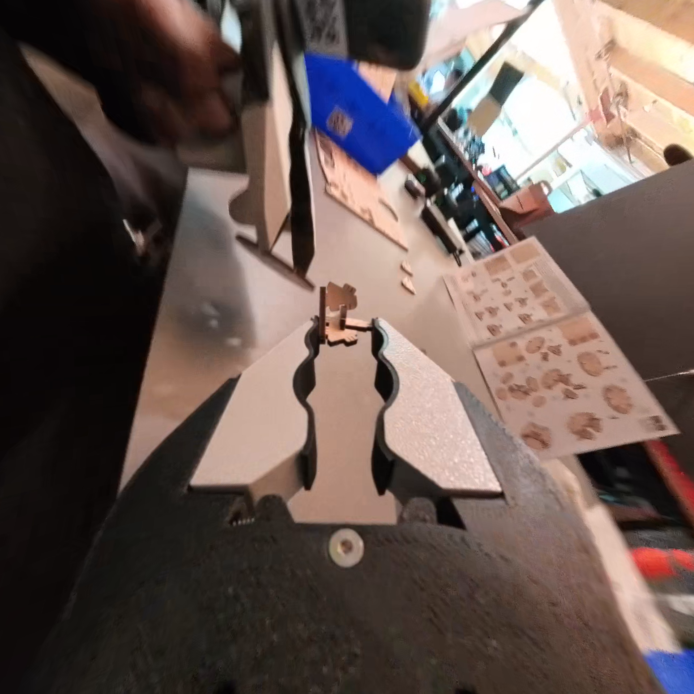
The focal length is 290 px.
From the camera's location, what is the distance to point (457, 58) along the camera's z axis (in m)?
4.38

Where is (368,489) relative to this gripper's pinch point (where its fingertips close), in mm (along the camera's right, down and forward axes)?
(15, 114, 50)

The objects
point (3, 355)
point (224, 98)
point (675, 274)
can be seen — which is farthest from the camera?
point (675, 274)

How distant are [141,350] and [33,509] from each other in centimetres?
7.4

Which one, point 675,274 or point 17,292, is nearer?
point 17,292

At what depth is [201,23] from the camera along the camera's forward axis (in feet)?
0.51

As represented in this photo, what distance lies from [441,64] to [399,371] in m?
5.90

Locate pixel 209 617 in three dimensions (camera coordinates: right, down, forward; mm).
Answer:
(-20, 39, 42)

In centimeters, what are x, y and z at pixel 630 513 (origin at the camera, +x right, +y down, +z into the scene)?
(159.8, 93.6, 164.1)

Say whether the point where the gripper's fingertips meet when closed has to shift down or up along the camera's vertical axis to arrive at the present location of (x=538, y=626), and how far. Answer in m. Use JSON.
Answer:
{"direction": "down", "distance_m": 0.054}

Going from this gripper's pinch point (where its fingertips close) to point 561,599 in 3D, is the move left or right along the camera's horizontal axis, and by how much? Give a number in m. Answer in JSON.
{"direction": "right", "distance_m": 0.034}

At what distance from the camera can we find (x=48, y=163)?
13.5cm

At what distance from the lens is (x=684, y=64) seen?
3941 mm

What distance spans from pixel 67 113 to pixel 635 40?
7.63 metres

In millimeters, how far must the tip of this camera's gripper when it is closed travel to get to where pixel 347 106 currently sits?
508

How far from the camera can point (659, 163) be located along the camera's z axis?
455.1cm

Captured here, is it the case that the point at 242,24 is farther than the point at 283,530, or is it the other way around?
the point at 242,24

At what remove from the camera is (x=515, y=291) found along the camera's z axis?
0.49 m

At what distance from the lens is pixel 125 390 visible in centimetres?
14.0

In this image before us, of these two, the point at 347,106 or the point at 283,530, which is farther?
the point at 347,106

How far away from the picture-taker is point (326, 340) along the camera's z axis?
13.0 cm

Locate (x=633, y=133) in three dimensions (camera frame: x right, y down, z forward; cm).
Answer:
(475.5, -354.3, 483.4)

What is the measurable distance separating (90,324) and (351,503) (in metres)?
0.17

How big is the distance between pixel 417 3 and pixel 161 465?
0.25 metres

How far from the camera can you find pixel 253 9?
128 millimetres

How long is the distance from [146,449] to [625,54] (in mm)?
7921

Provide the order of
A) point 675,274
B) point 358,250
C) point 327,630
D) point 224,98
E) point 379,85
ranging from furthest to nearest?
point 379,85
point 675,274
point 358,250
point 224,98
point 327,630
